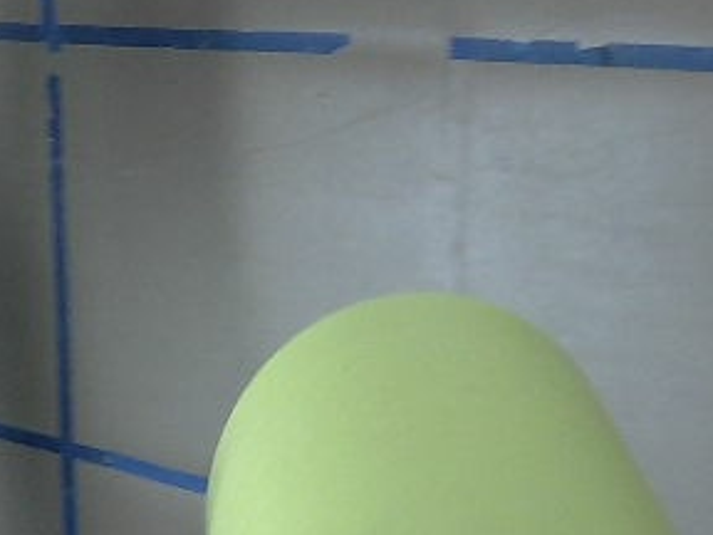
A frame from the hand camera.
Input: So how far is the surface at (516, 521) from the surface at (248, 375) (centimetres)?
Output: 48.5 centimetres.
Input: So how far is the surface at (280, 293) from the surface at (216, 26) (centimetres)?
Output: 13.7 centimetres.
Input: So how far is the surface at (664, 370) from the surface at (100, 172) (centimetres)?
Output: 31.7 centimetres.
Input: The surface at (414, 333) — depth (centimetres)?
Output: 16.6 centimetres.
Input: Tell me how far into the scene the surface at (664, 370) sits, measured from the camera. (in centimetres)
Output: 49.1 centimetres.
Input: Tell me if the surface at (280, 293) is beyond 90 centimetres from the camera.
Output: No.
